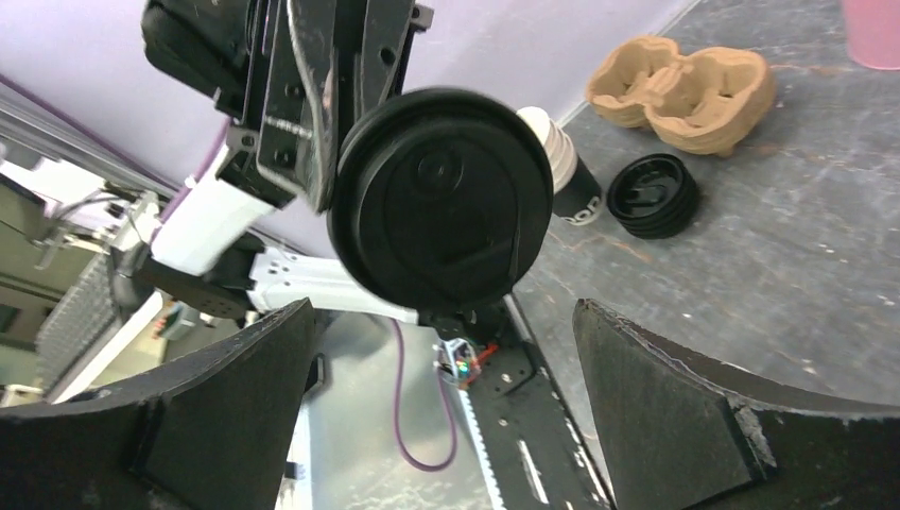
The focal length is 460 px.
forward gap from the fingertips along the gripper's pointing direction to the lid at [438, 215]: 3 centimeters
